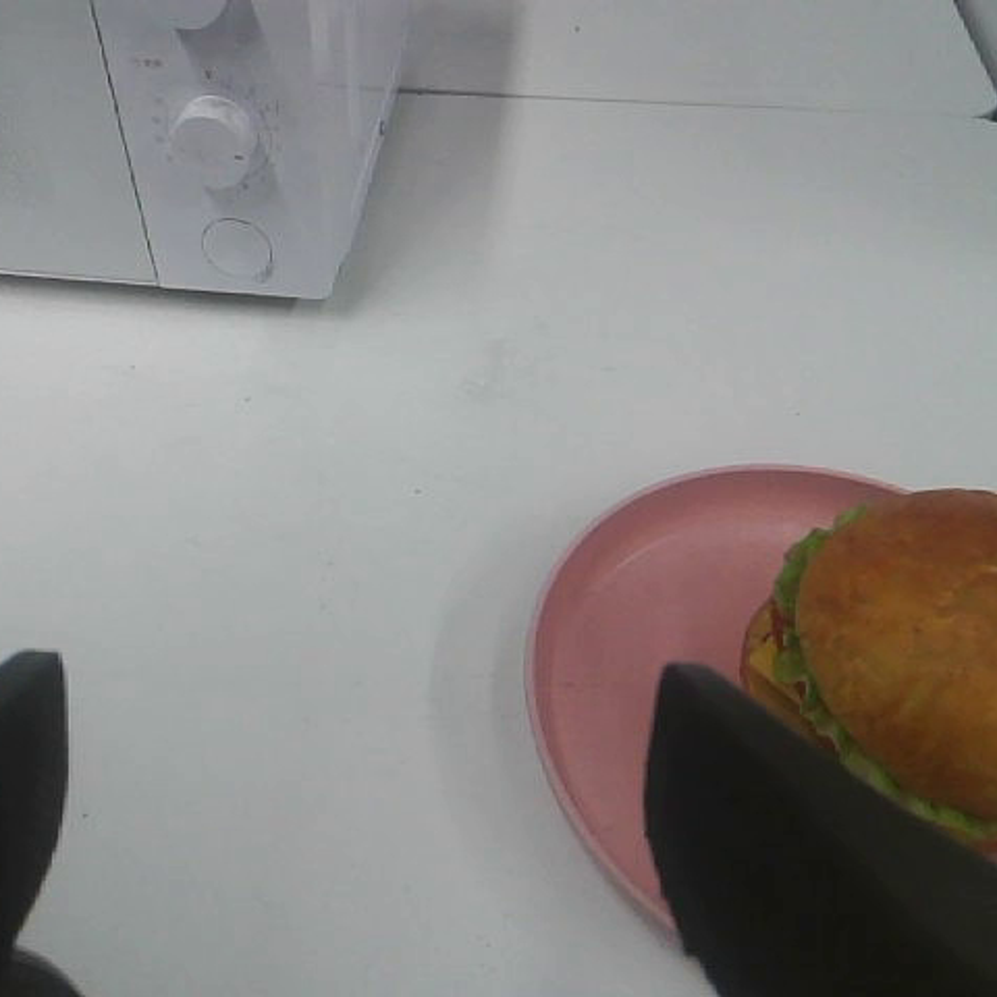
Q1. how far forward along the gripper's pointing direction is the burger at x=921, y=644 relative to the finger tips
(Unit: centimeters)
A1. Estimated 14.6 cm.

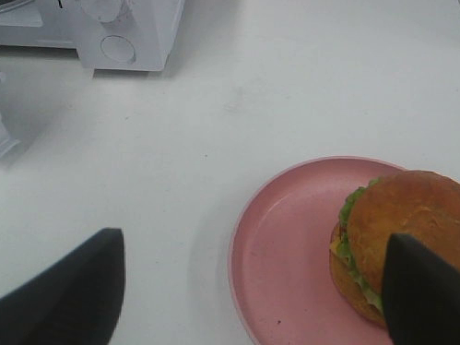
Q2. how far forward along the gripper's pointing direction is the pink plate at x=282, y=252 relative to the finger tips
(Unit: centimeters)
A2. Estimated 22.8 cm.

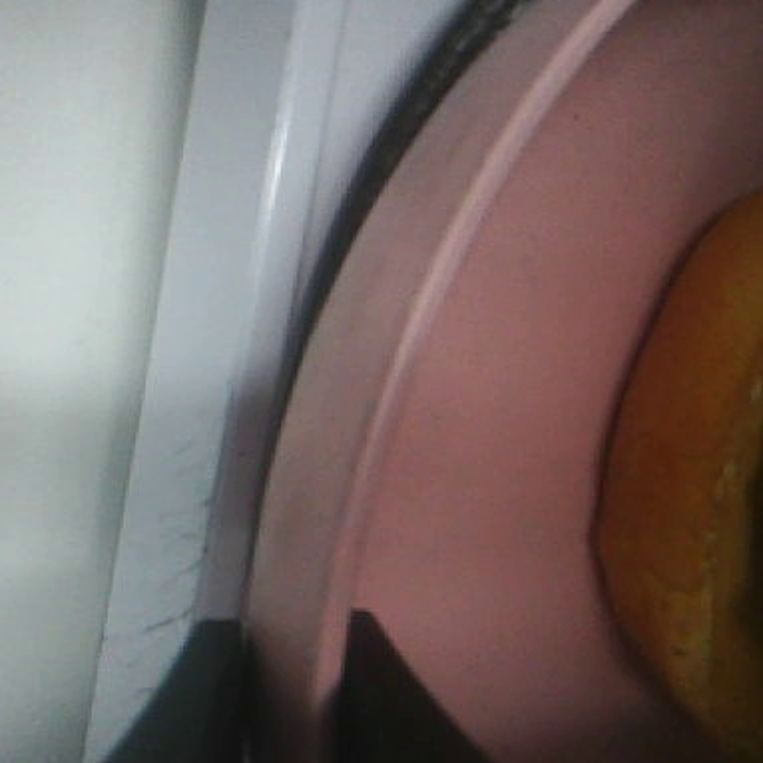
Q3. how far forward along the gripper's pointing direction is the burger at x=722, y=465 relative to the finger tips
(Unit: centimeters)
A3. Estimated 4.8 cm.

